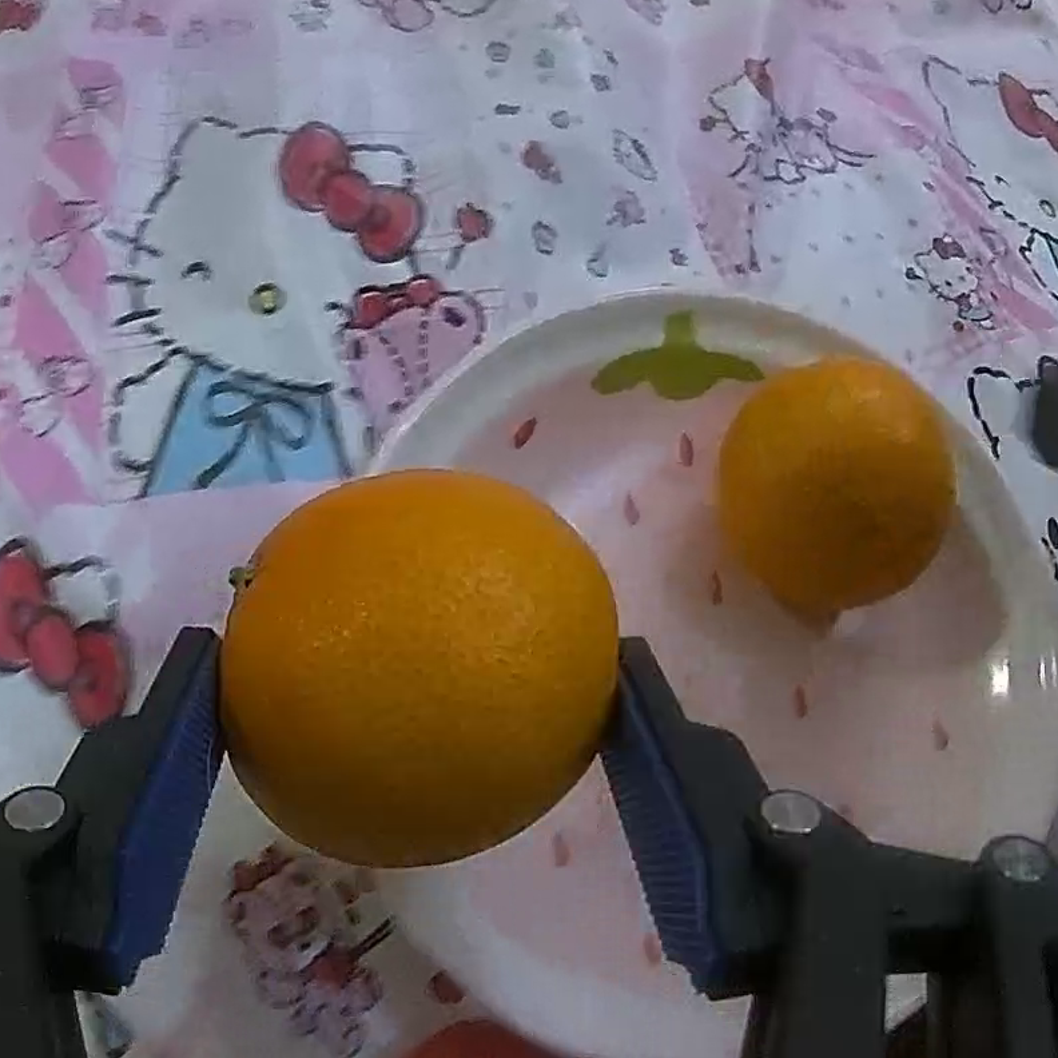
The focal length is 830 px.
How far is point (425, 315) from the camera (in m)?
0.231
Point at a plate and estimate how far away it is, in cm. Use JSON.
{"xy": [927, 716], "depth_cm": 18.4}
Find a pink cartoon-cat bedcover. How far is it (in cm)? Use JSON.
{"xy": [230, 52], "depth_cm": 27.3}
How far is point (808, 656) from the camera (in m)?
0.197
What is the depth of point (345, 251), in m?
0.238
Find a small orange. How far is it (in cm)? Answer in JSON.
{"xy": [422, 632], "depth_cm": 9.8}
